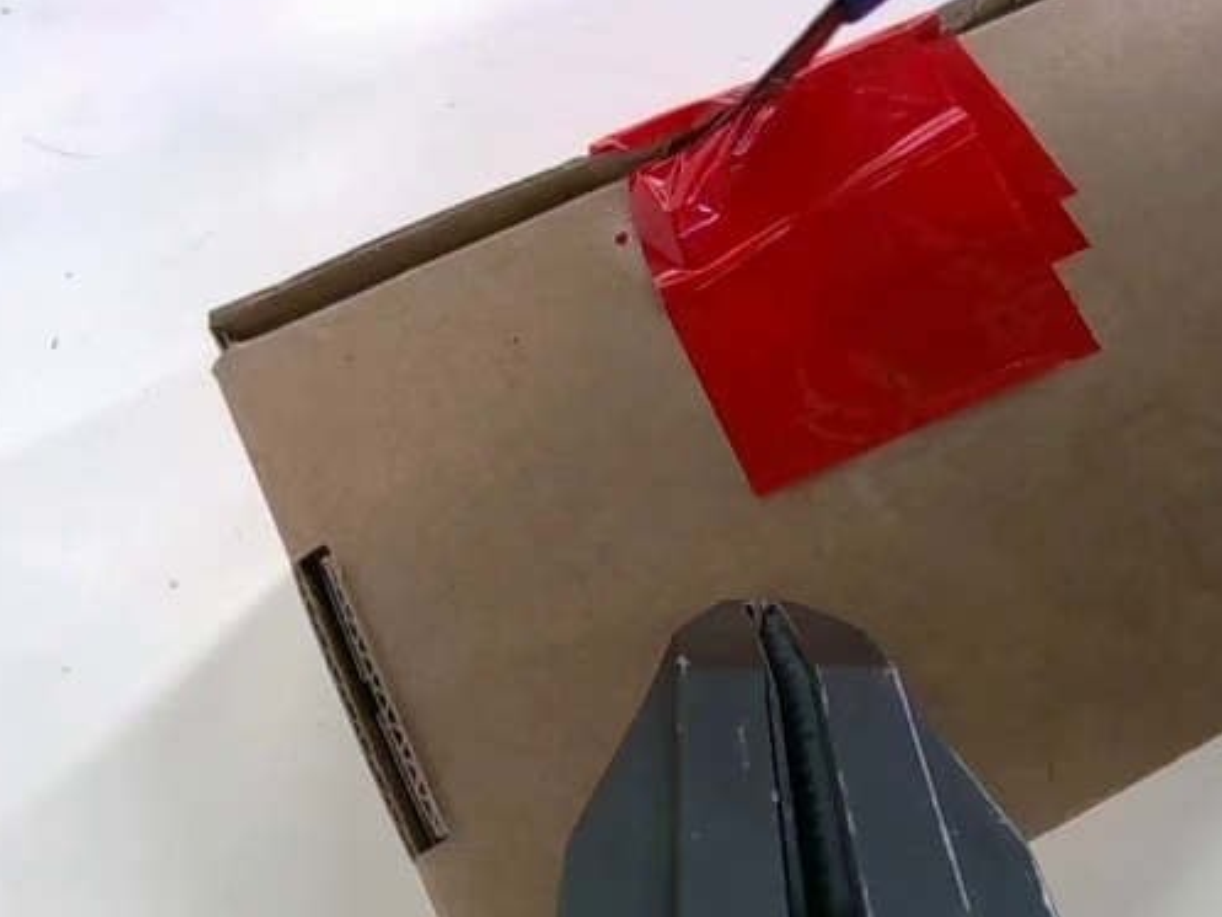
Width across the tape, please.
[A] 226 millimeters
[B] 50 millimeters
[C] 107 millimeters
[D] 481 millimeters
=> B
